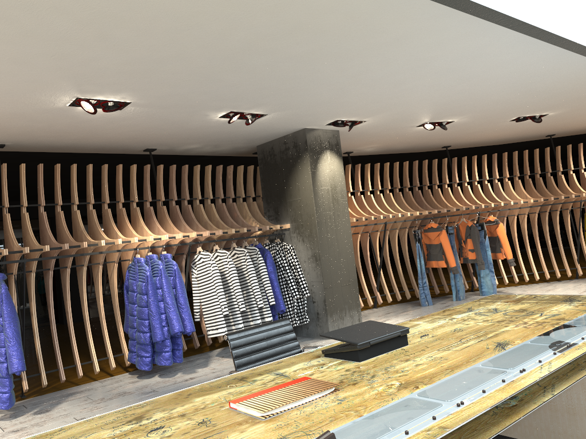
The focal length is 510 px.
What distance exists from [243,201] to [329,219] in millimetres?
8784

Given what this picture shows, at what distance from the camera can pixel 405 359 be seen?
2.23 meters

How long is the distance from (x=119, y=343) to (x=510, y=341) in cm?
720

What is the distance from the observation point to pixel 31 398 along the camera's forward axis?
5.29 meters

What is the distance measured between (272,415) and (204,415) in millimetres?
264

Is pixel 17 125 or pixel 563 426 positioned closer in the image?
pixel 563 426

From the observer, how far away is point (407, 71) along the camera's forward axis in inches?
187

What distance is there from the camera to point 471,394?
168cm

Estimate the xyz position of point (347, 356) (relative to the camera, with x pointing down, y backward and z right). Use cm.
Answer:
(67, -232, 25)

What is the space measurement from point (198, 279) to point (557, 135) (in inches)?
304

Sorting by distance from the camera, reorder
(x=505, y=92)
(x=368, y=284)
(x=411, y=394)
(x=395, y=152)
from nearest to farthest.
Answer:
(x=411, y=394) → (x=505, y=92) → (x=395, y=152) → (x=368, y=284)

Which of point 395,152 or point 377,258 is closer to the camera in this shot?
point 377,258

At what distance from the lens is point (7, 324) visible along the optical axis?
4.55 meters

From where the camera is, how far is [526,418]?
2832 mm

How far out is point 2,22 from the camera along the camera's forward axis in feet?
9.69

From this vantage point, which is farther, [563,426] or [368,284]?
[368,284]

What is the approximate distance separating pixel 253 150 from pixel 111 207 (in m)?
6.32

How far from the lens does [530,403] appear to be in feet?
5.80

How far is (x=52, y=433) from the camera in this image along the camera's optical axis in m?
1.77

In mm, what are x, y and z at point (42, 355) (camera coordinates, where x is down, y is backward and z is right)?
(2260, -7928, -3912)

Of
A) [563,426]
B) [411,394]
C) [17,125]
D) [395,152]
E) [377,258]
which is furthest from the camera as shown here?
[395,152]

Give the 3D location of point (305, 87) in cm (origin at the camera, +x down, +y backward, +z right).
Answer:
(-119, -489, 12)

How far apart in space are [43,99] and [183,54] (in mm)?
1502
